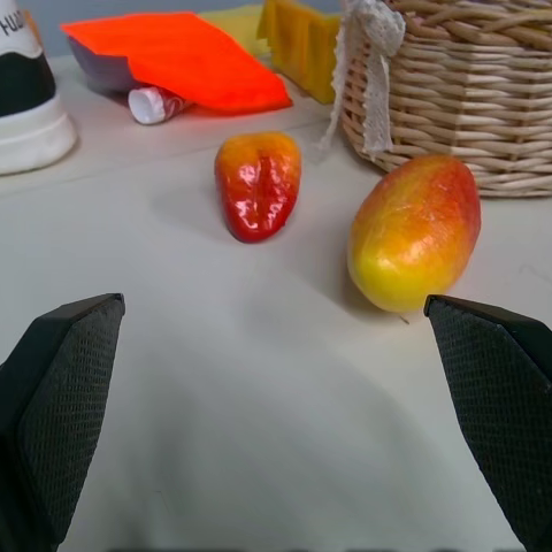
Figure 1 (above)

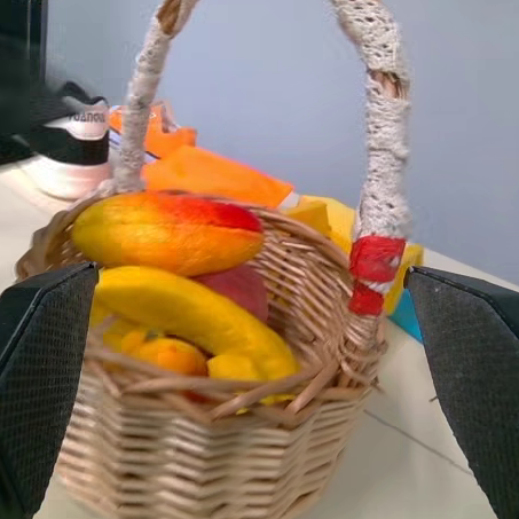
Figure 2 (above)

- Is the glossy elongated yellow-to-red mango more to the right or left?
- Left.
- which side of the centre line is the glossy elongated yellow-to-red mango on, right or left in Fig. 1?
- Right.
